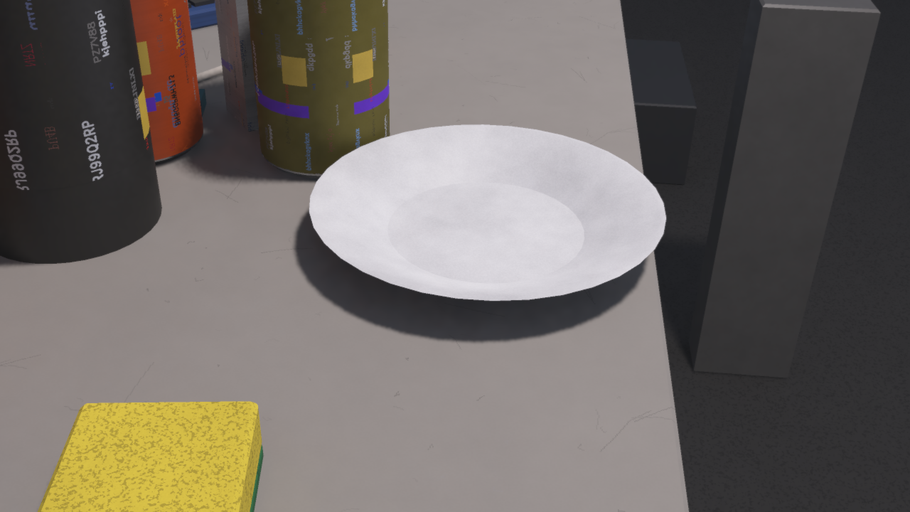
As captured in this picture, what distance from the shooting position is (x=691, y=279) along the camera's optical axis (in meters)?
2.187

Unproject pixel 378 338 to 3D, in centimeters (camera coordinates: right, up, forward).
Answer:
(-3.3, -3.6, 43.2)

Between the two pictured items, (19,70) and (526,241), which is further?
(526,241)

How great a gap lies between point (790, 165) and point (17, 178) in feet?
4.713

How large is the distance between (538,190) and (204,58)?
29.1cm

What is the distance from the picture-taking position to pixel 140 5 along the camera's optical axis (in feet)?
1.683

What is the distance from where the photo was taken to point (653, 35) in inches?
137.37

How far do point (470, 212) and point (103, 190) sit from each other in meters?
0.179

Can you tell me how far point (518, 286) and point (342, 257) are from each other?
0.080 metres

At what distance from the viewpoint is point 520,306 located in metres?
0.455

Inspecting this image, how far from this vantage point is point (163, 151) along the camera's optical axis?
1.829 feet

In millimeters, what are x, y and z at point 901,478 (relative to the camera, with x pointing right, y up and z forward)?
(750, -375, 1687)

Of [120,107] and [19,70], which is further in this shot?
[120,107]

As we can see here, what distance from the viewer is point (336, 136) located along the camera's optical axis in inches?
21.15

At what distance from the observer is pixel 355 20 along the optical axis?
509mm

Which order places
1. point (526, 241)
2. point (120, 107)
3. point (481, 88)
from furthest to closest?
point (481, 88) > point (526, 241) > point (120, 107)

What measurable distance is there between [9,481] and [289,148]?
0.242m

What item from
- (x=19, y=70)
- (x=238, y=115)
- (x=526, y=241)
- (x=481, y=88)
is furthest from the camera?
(x=481, y=88)

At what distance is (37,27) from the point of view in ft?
1.371

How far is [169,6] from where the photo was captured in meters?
0.527

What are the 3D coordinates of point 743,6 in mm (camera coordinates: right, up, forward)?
(1085, 937, 3772)

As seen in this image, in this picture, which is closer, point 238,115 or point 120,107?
point 120,107

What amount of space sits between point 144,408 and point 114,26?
186 mm
